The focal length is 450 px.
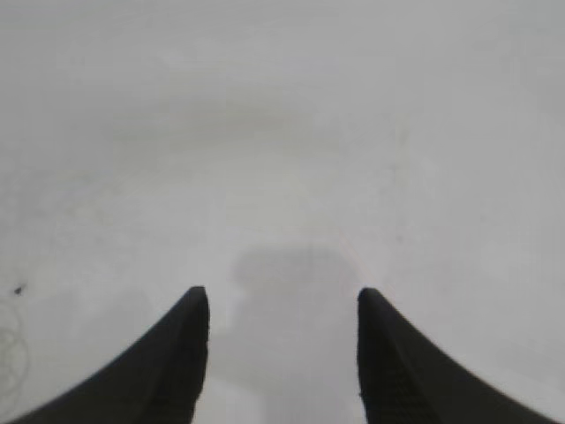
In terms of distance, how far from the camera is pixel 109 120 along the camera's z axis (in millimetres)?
347

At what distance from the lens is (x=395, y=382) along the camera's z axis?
0.295 feet

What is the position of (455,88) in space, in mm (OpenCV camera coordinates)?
(132, -88, 352)

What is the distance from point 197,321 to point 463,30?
0.345 meters

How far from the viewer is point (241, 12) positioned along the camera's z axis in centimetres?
37.4

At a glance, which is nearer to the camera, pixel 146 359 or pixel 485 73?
pixel 146 359

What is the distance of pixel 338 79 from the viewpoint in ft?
1.165

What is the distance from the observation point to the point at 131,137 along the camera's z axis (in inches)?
13.48

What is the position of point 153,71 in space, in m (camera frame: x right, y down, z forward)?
(-0.104, -0.102, 0.358)

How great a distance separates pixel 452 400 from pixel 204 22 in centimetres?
35.7

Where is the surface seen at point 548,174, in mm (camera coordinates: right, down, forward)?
(193, -20, 336)

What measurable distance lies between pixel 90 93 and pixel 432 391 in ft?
1.143

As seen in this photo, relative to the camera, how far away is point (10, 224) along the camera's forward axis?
31.8cm

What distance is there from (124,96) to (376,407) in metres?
0.316

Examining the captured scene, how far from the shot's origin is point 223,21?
37.0 centimetres

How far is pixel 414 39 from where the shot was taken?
36.2cm

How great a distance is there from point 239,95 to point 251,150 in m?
0.047

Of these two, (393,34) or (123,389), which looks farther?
(393,34)

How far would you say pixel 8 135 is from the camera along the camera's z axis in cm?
34.3

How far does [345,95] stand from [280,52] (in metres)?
0.063

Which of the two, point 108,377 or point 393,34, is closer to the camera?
point 108,377
